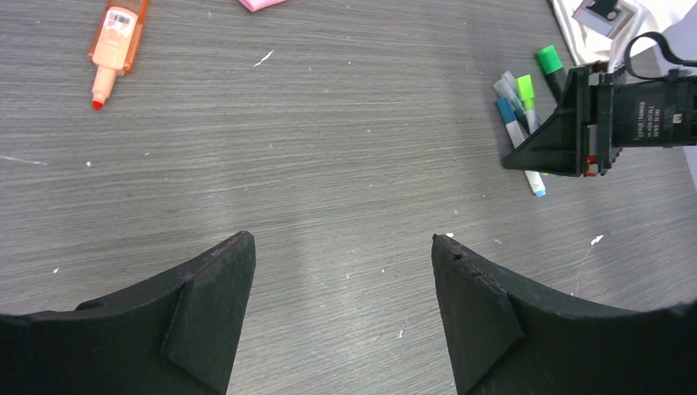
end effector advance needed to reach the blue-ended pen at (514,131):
24 centimeters
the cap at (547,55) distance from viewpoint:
45 centimeters
